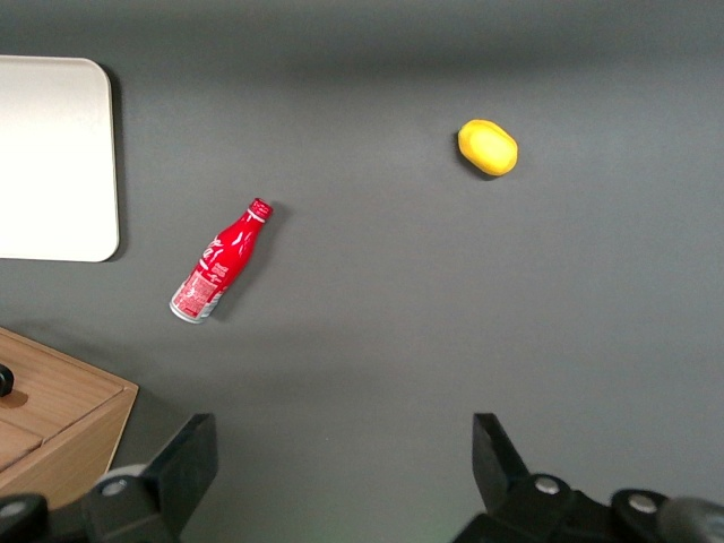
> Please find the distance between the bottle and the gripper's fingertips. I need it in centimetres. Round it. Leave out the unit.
44
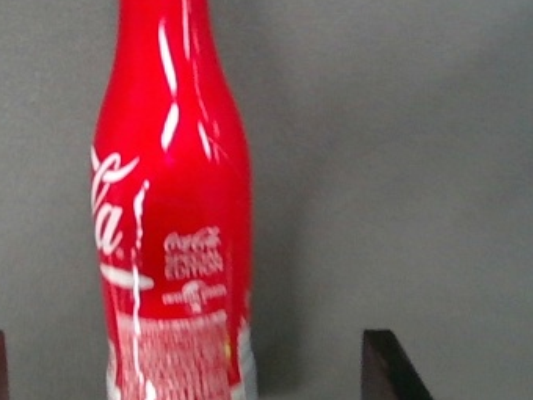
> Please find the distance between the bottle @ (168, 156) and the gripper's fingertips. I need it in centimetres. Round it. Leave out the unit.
5
